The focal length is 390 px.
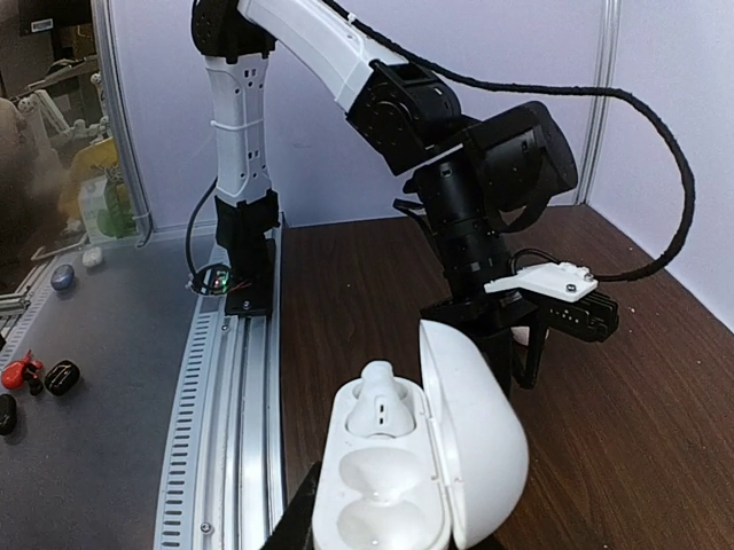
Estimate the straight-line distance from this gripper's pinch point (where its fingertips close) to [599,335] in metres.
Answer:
0.187

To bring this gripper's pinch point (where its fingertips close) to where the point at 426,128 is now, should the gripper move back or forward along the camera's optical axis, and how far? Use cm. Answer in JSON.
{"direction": "forward", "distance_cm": 16.7}

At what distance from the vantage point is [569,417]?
0.375 meters

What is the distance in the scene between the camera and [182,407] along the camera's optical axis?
15.39 inches

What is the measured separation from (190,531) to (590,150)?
101.8 centimetres

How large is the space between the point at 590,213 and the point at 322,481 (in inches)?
35.59

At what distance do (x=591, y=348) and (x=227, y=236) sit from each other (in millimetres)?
518

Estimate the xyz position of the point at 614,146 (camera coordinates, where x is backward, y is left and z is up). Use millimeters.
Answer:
(-738, -551, 289)

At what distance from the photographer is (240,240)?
515mm

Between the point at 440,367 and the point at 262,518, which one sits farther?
the point at 262,518

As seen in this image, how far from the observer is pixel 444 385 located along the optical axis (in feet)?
0.254

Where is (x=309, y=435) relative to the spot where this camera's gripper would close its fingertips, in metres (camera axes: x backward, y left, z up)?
(-0.280, 0.067, -0.113)

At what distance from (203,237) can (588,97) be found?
35.48 inches

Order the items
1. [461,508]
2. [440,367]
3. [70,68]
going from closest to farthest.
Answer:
[461,508] < [440,367] < [70,68]

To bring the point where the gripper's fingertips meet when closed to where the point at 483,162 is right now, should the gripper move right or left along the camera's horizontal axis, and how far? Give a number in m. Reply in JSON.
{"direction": "right", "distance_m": 0.075}

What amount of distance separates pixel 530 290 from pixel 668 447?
0.300 m

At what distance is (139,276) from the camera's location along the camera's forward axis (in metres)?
0.603

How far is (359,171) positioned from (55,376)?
634 mm

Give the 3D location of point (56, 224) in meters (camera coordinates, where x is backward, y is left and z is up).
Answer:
(-0.781, 0.827, 0.127)

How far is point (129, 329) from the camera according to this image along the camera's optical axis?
1.621ft

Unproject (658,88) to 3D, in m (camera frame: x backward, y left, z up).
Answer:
(-0.570, -0.572, 0.367)

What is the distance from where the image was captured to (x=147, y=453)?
337 mm

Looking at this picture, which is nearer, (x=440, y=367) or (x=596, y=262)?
(x=440, y=367)

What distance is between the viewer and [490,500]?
0.197 feet

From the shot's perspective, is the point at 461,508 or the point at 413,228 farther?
the point at 413,228

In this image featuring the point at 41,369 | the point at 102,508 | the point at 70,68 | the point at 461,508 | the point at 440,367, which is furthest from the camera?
the point at 70,68

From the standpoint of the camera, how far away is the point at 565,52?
2.211 feet
